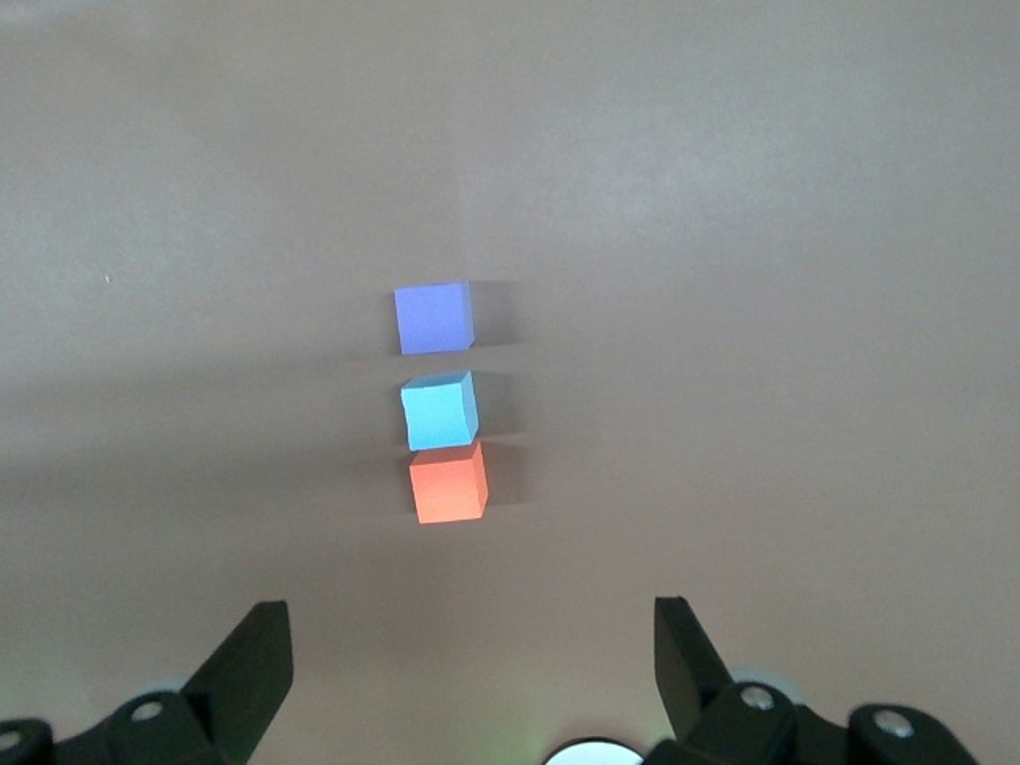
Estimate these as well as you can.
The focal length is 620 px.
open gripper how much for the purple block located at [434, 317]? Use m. roughly 0.067 meters
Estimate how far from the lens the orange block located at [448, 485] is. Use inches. roughly 23.1 inches
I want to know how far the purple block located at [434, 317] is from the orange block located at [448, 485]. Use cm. roughly 16.0 centimeters
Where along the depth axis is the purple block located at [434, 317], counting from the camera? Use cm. roughly 55.2 centimeters
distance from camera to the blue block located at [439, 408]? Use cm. roughly 57.1 centimeters
